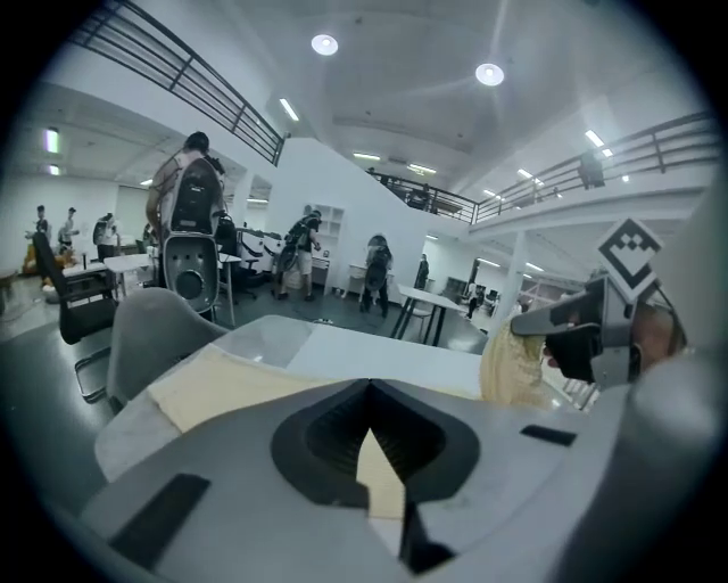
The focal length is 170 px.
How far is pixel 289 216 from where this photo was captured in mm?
3657

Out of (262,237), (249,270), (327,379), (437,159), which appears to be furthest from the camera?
(437,159)

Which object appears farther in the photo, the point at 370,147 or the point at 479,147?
the point at 370,147

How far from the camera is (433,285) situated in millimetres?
6007

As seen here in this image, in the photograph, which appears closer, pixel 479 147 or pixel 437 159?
pixel 479 147

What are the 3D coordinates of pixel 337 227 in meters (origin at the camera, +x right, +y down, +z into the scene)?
(-0.681, -1.443, 3.653)

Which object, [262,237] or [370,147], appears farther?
[370,147]

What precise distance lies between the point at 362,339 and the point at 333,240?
3.478 meters

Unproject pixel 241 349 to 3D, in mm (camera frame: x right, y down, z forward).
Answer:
(-334, 152, 383)

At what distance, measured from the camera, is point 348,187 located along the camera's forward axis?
139.60 inches

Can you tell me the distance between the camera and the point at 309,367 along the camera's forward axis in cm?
39.9

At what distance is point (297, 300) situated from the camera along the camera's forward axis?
9.503 ft

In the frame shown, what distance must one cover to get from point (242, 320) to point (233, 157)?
3.152m

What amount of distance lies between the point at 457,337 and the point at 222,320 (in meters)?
3.647

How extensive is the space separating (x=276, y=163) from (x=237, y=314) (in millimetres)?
3990

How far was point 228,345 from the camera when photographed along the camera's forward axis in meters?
0.374

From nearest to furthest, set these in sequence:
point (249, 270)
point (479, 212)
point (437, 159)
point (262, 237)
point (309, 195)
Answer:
1. point (249, 270)
2. point (262, 237)
3. point (309, 195)
4. point (479, 212)
5. point (437, 159)

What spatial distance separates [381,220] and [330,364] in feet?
12.372

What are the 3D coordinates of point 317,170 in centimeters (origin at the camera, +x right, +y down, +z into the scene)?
(-117.5, -286.8, 346.5)

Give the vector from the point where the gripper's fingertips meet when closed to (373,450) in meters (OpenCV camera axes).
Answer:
(0.002, 0.216, 0.120)

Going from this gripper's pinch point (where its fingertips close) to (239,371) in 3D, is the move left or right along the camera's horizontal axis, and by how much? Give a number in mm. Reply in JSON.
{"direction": "left", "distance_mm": 272}

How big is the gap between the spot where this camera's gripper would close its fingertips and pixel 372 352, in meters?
0.456

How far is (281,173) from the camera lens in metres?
3.512

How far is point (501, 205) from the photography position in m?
3.729

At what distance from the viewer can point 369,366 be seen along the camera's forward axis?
0.468 meters

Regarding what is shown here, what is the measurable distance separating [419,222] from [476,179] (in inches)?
161.15

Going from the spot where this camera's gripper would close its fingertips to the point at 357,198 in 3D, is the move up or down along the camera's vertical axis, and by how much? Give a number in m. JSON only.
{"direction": "up", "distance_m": 2.166}
